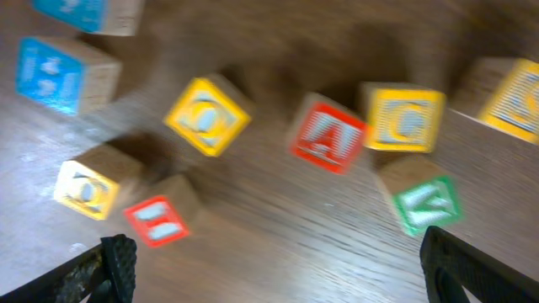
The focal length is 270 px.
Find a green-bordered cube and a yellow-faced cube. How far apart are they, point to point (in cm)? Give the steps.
Green-bordered cube: pixel (416, 183), depth ≈ 14.3 cm
Yellow-faced cube: pixel (98, 176), depth ≈ 15.3 cm
Gap across the image ≈ 17.4 cm
Depth gap = 15.3 − 14.3 = 1.0 cm
Straight-line distance = √(gap across the image² + depth gap²) = √(17.4² + 1.0²) = 17.4 cm
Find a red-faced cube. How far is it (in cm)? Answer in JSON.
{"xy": [328, 130], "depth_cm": 13.5}
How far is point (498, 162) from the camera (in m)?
0.17
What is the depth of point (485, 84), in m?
0.13
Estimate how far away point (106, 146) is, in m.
0.18
